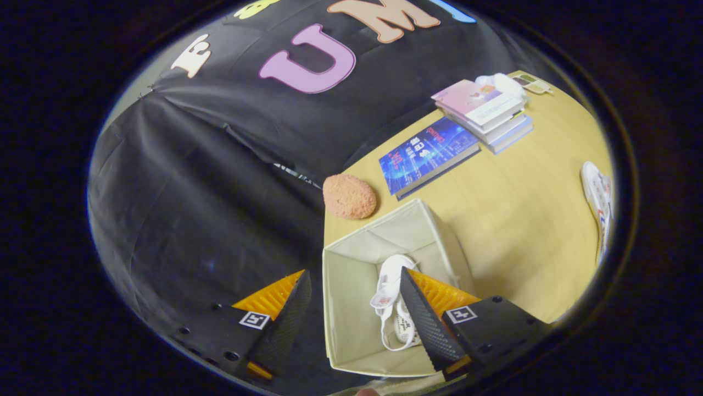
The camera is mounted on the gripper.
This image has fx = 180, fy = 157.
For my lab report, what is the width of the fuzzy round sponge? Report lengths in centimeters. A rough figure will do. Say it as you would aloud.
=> Sixteen centimetres
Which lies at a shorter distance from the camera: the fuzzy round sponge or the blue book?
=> The blue book
